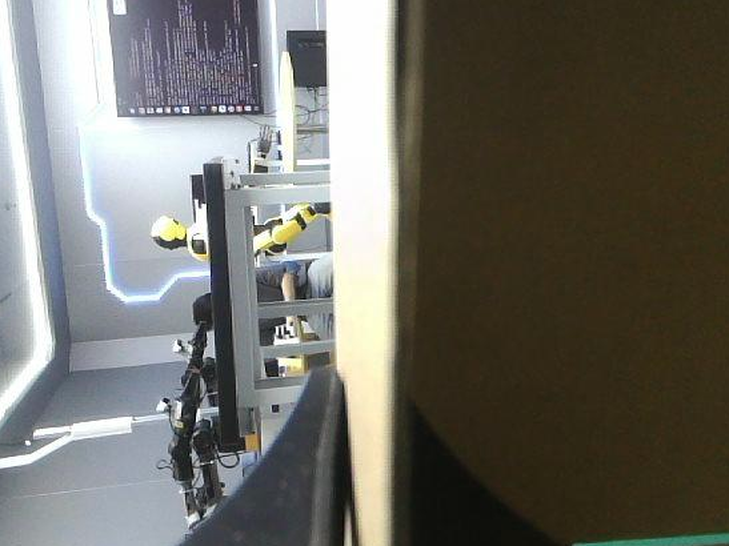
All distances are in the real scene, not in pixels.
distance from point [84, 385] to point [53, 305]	0.55 meters
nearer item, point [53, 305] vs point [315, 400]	Point [315, 400]
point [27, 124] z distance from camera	3.72 meters
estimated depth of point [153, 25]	3.80 meters
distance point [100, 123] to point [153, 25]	0.67 meters
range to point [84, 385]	4.21 meters
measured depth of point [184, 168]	4.08 meters
